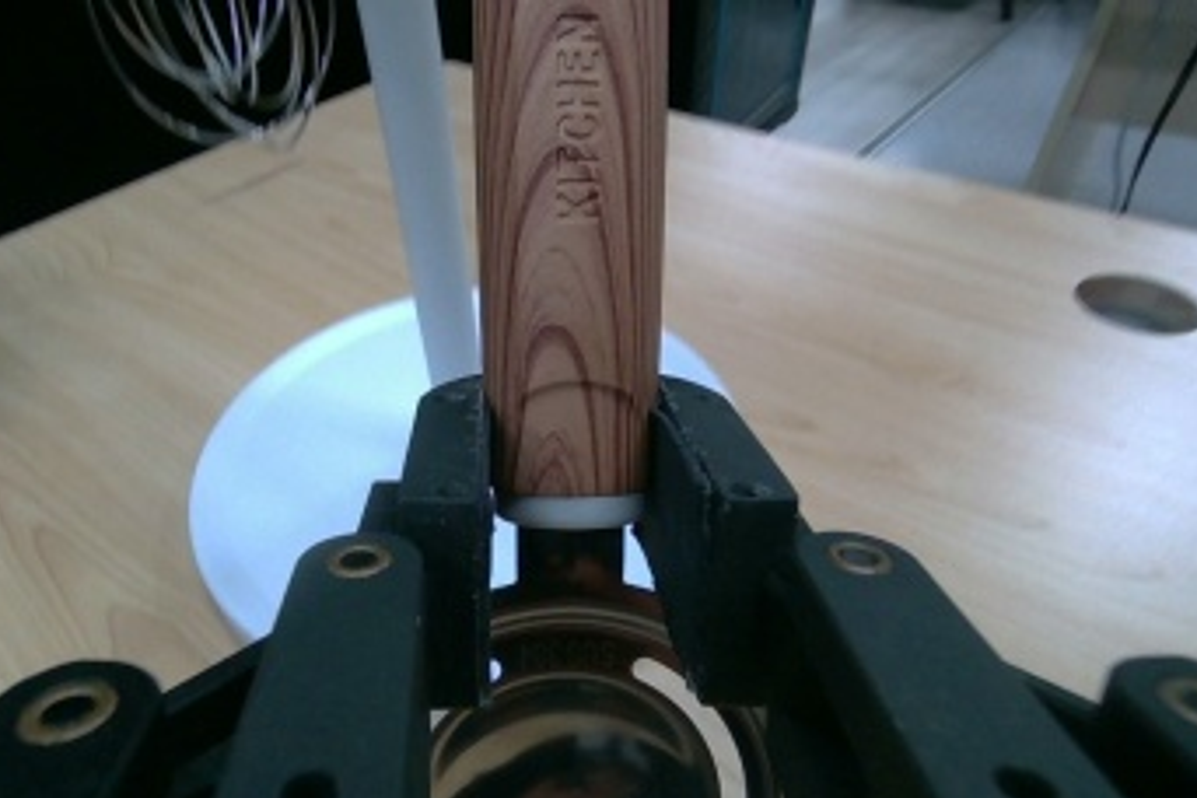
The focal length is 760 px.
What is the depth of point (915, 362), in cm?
32.4
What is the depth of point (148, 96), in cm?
114.6
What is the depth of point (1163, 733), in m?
0.054
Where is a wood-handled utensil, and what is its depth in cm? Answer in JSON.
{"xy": [572, 229], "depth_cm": 9.2}
